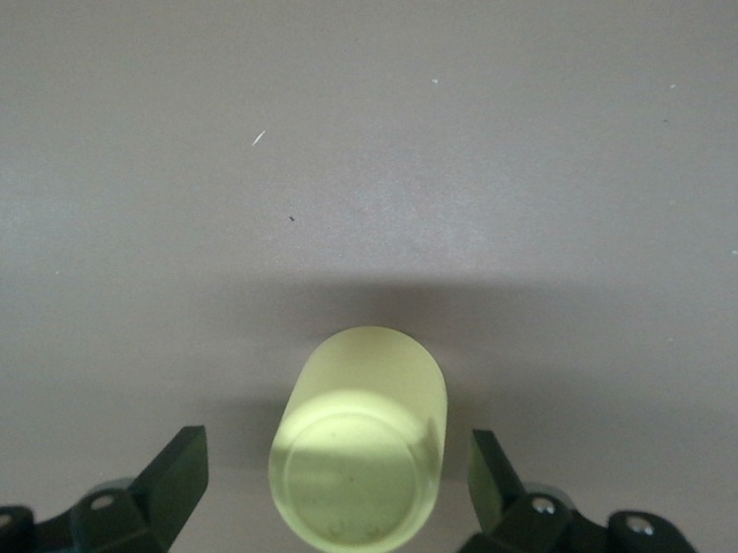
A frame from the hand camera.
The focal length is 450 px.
Question: how far is the yellow cup off the gripper centerline, left or right?
Answer: Right by 0.6 cm

Question: What depth would a depth sensor at the camera report for the yellow cup?
Answer: Approx. 13.9 cm

